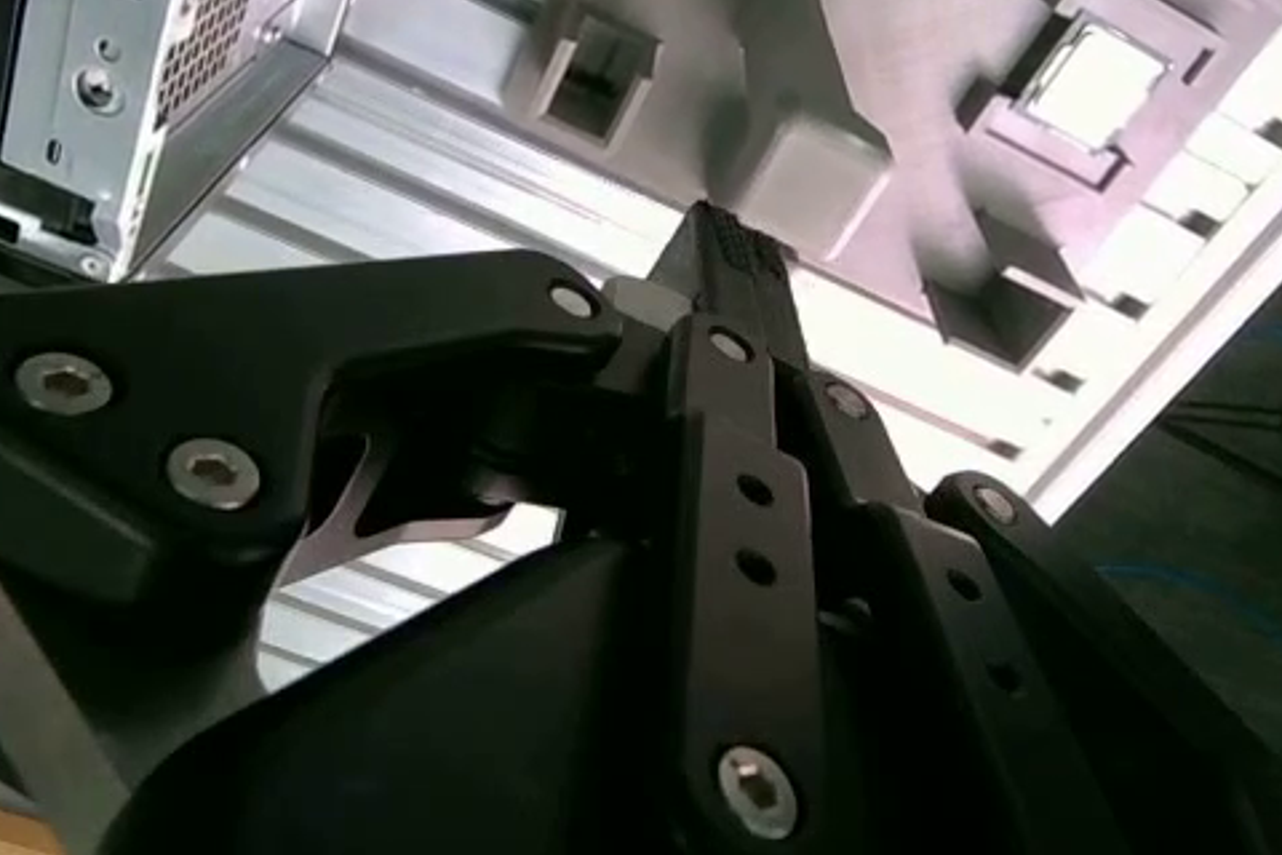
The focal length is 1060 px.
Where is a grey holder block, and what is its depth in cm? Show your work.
Position in the image: (1008, 319)
Edges: (963, 346), (1044, 240)
Span in the image = sqrt((1044 - 963)^2 + (346 - 240)^2) = 133 px
Actual span ≈ 4.9 cm
Distance = focal length * actual span / span in the image = 1060 * 4.9 / 133 = 39.1 cm
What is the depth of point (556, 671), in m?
0.075
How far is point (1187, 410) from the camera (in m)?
1.399
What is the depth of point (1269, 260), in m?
0.394
